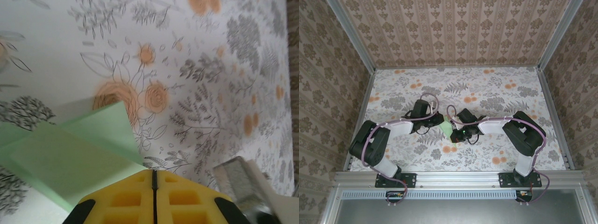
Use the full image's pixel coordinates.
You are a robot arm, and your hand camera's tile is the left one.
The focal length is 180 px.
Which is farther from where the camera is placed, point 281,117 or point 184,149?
point 281,117

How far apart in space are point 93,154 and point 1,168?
0.045 m

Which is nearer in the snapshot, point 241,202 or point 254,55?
point 241,202

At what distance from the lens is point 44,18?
105 mm

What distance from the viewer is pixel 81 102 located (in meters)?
0.119

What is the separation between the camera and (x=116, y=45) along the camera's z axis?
0.138 m

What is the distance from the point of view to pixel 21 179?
96mm

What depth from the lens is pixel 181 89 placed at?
0.190 metres

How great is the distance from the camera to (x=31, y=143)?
92 mm

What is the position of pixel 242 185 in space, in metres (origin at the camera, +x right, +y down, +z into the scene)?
(0.055, 0.045, 0.110)

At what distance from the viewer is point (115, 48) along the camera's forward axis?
0.137 meters

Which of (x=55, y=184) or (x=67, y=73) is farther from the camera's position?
(x=67, y=73)

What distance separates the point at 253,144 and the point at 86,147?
0.318m

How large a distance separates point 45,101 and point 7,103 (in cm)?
1.8

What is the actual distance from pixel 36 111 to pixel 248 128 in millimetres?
316

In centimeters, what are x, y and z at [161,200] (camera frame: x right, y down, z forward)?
(0.3, 3.1, 6.3)

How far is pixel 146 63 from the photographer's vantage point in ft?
0.516
